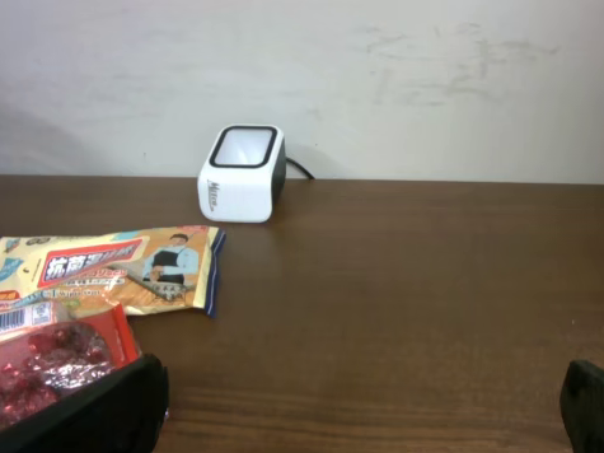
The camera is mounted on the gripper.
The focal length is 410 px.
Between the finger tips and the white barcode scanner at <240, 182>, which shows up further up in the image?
The white barcode scanner at <240, 182> is further up in the image.
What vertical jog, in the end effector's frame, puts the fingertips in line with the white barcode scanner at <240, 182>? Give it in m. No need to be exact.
It's 0.08 m down.
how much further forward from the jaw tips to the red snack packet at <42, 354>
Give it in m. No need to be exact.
0.13 m along the approach axis.
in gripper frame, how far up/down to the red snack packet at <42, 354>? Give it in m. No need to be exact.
Shift 0.11 m down.
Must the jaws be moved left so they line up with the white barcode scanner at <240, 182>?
Yes
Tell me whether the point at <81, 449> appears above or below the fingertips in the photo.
In the photo, the point at <81, 449> is below the fingertips.
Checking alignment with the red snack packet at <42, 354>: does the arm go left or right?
My answer: left.
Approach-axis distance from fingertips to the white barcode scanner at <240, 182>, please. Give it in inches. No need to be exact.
Approx. 15 in.
